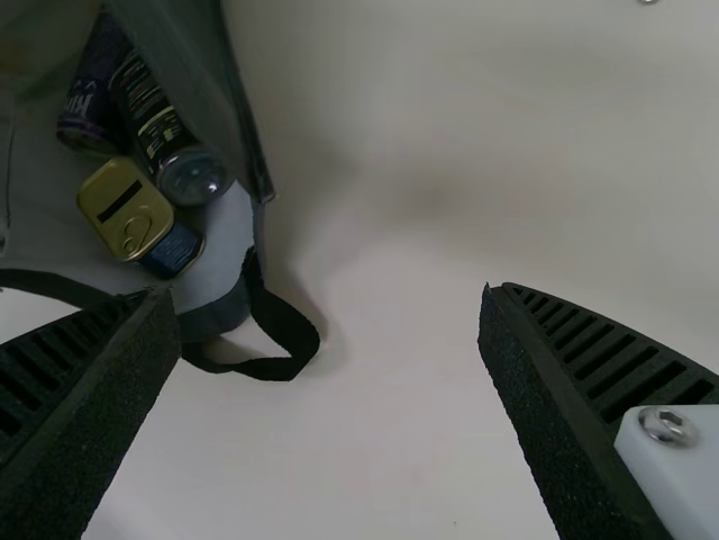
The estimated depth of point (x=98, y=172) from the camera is 14.0 inches.
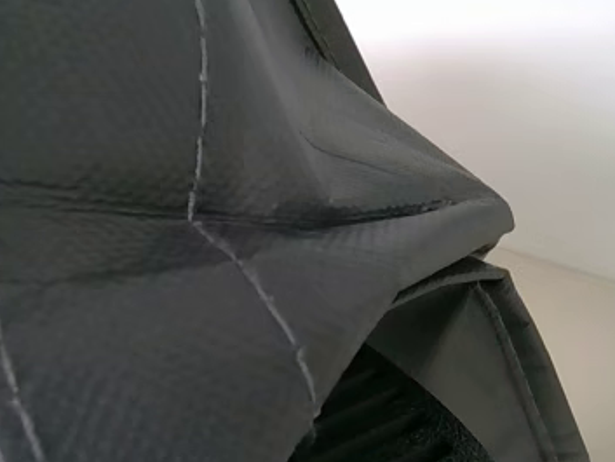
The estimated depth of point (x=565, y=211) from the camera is 16.0 inches.
